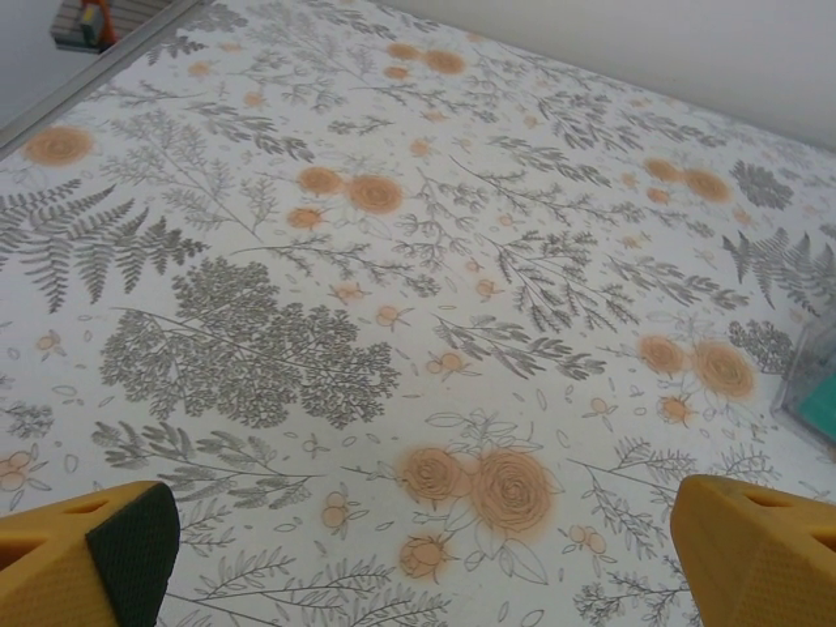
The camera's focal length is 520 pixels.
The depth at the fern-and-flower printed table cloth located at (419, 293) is 32.6 centimetres.
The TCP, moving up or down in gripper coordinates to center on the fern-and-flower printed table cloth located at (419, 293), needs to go 5.6 centimetres down.
